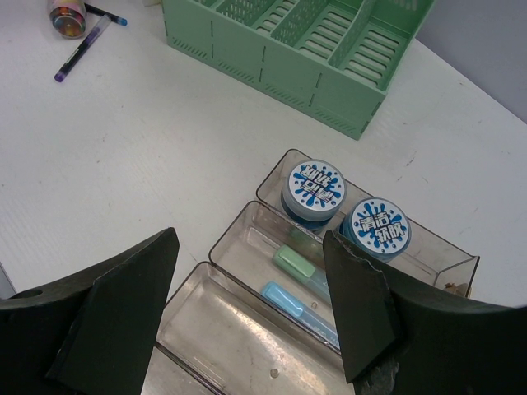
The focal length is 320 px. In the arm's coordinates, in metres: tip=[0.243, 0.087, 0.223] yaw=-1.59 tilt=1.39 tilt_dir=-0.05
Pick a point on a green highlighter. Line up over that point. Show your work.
Green highlighter: at (295, 265)
Spot straight below the gripper: (228, 315)
Gap right in the picture: about 0.067 m
Gap up in the picture: about 0.049 m
Picture right, in the arm's axes = (cos(yaw), sin(yaw)) = (cos(-1.59), sin(-1.59)) = (-0.019, -1.000)
Picture up, in the arm's axes = (-sin(yaw), cos(yaw)) = (1.000, -0.019)
Move = gap right * picture right + gap up * picture up = 0.067 * (-0.019, -1.000) + 0.049 * (1.000, -0.019) = (0.048, -0.068) m
New position = tip + move = (0.243, 0.087) + (0.048, -0.068) = (0.291, 0.019) m
Length of the move = sqrt(0.048^2 + (-0.068)^2) = 0.083 m
Lined up before moving (within 0.02 m)? 0.083 >= 0.02, so no
